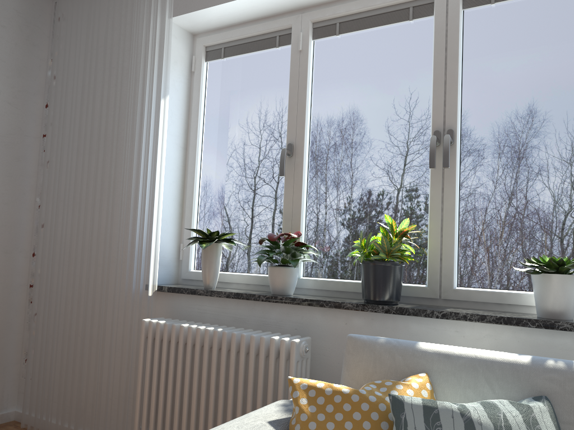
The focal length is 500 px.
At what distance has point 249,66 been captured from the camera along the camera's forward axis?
2.84m

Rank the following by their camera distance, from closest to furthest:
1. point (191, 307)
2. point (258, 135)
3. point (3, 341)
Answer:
point (191, 307)
point (258, 135)
point (3, 341)

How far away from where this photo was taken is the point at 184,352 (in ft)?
7.63

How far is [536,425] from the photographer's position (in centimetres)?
130

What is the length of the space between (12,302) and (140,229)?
1.19 metres

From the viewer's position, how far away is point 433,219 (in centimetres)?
220

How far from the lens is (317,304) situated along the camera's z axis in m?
2.17

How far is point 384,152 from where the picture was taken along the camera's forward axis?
2.39 metres

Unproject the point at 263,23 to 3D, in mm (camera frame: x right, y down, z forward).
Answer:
(-129, -1117, 2766)

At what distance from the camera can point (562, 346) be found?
1.73 meters

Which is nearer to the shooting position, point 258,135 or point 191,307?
point 191,307

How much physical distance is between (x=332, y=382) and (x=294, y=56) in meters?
1.66

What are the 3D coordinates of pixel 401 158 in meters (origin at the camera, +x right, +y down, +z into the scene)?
(0.54, -0.31, 2.34)

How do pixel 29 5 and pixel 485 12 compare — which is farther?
pixel 29 5

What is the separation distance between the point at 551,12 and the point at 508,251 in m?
1.02

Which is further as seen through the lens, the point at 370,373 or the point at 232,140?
the point at 232,140

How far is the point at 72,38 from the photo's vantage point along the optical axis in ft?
10.3

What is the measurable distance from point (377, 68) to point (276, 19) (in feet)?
2.21

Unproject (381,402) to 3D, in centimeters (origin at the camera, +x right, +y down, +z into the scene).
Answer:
(27, 52, 144)

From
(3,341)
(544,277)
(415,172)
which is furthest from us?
(3,341)

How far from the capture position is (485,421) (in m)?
1.28

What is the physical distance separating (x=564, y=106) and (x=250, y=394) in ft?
5.73

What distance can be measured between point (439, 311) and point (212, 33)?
2.08 m
